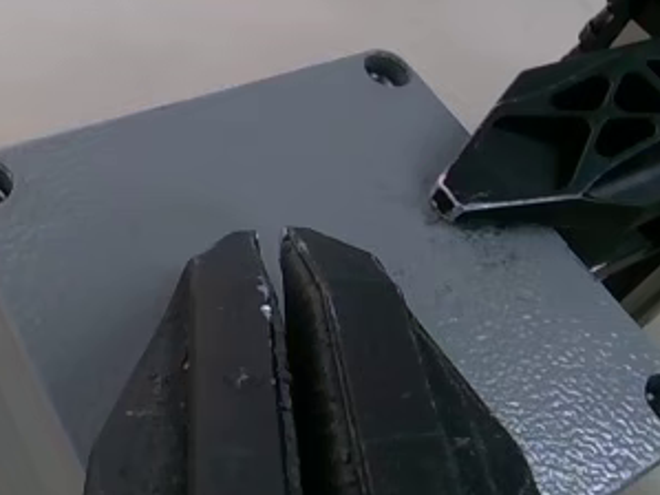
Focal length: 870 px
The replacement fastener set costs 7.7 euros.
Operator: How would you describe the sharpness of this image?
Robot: Somewhat soft and slightly blurry
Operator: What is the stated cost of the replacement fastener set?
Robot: The replacement fastener set costs 7.7 euros.
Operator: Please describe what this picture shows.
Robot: The picture shows a flat grey plate with holes at its corners on a pale surface, with dark gripper fingers in the foreground and another black mechanical part touching the plate at the right.
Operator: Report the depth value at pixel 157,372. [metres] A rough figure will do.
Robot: around 0.07 m
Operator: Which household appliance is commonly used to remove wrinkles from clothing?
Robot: An iron
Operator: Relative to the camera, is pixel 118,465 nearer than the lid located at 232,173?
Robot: yep
